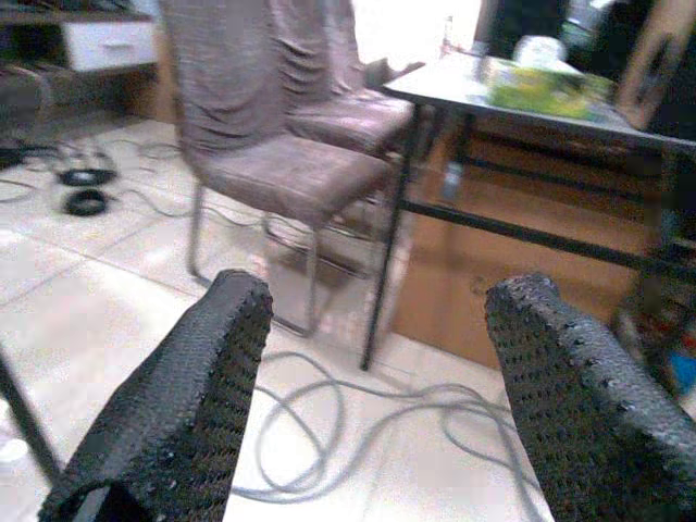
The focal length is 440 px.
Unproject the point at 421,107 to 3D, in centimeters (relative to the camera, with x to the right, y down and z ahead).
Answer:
(13.3, -27.5, 82.1)

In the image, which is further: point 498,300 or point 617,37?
point 617,37

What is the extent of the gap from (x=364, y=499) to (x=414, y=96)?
78.0cm

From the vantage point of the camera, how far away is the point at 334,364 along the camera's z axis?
3.760 feet

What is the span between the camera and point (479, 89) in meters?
0.875

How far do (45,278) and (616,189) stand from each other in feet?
4.885

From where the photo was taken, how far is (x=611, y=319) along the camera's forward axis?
100.1 cm

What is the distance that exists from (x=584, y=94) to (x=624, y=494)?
846 mm

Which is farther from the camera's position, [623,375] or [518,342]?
[518,342]

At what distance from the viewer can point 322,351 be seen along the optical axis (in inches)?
46.36

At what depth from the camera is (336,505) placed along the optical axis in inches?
33.67

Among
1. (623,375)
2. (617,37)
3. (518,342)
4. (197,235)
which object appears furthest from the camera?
(197,235)

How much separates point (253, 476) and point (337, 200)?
24.74 inches

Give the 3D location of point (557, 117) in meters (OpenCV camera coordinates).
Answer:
(0.359, -0.237, 0.763)

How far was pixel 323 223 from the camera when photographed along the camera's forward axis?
104.1 centimetres

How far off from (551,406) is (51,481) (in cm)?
83.5

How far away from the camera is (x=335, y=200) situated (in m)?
1.063

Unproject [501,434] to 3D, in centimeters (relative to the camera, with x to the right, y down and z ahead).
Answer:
(35.3, 41.7, 102.4)

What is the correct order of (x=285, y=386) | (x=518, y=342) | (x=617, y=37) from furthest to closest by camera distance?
(x=285, y=386), (x=617, y=37), (x=518, y=342)

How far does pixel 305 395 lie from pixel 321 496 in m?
0.242

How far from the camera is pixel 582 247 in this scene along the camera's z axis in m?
0.856

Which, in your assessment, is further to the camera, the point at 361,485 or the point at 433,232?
the point at 433,232

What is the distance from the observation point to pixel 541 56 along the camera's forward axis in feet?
2.589
